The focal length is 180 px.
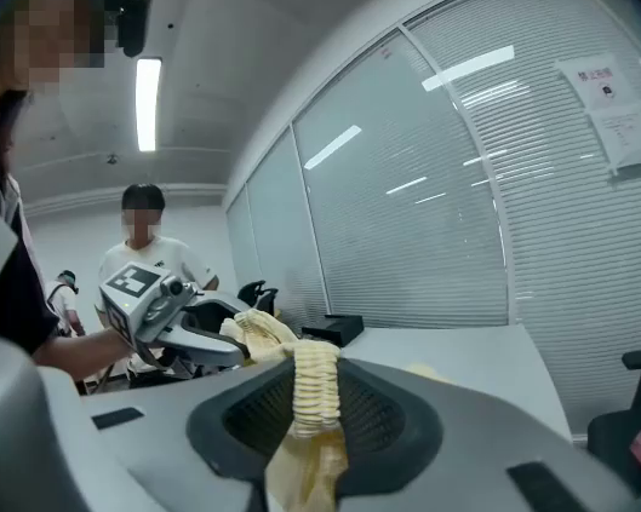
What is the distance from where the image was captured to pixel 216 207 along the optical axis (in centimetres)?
267.0

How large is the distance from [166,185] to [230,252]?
1.325 metres

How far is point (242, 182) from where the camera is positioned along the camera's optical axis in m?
2.069

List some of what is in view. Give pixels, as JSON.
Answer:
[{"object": "ribbed waistband", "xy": [314, 389]}]

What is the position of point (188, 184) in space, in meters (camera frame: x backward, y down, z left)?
(-2.155, -1.003, 1.830)

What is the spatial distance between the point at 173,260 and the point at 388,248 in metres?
1.025

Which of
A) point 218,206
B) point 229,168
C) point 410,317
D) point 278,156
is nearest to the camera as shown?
point 410,317

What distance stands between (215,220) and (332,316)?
2552mm

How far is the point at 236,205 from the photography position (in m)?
2.327

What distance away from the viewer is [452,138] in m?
0.593

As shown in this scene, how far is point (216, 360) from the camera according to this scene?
14.1 cm

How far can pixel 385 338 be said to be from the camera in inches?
28.31

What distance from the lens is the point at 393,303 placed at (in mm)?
903

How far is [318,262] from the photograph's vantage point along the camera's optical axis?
1.288 metres

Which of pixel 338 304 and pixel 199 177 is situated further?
pixel 199 177

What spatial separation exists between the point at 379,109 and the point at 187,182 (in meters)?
2.879

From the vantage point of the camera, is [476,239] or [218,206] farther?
[218,206]

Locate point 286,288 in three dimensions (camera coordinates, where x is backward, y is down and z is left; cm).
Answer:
(-164.0, 29.8, 31.0)
